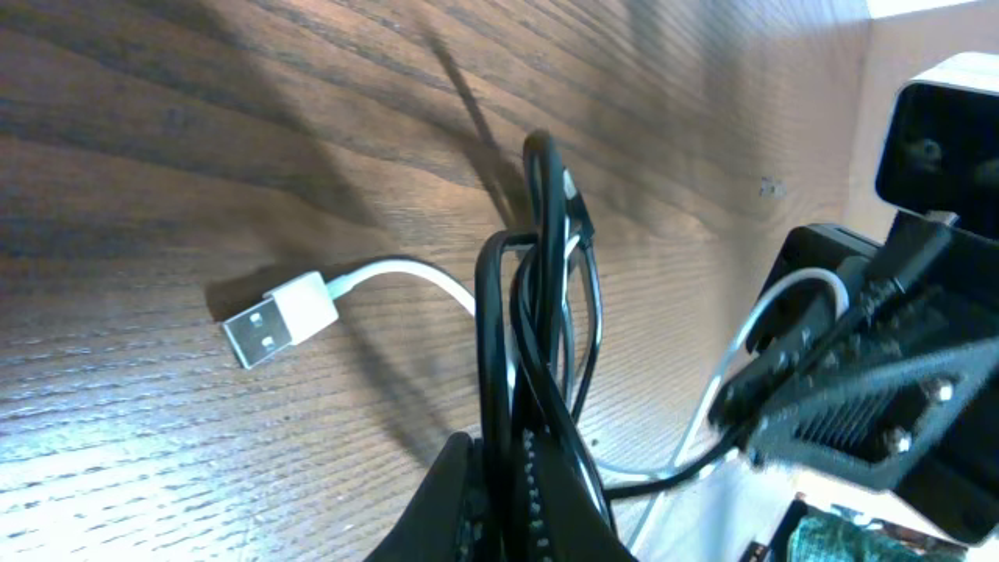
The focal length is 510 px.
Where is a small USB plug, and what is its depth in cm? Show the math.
Position in the image: (278, 322)
Opposite edges: (231, 344), (328, 295)
Size in pixels = √((328 − 231)² + (344 − 295)²) = 109 px
True size ≈ 2.6 cm
Distance = focal length × true size ÷ size in pixels = 510 × 2.6 ÷ 109 = 12.2 cm
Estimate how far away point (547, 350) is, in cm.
9.8
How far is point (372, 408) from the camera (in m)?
0.151
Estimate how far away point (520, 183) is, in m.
0.190
